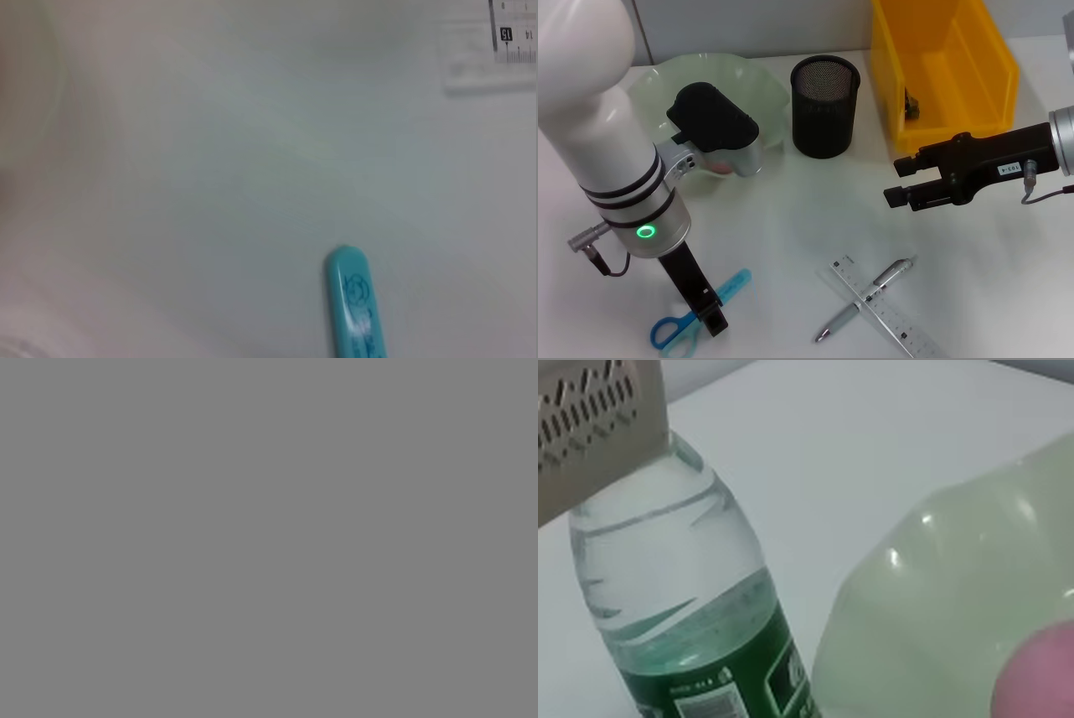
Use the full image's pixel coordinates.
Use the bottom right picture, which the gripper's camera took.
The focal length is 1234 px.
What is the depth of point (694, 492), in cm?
38.1
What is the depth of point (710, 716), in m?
0.404
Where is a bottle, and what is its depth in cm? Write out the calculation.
Position in the image: (704, 684)
Endpoints: (625, 684), (782, 608)
Apparent size = sqrt((782 - 625)**2 + (684 - 608)**2) = 174 px
Actual size ~ 5.8 cm
Depth = focal length * actual size / apparent size = 1234 * 5.8 / 174 = 41.1 cm
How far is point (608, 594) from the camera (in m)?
0.390
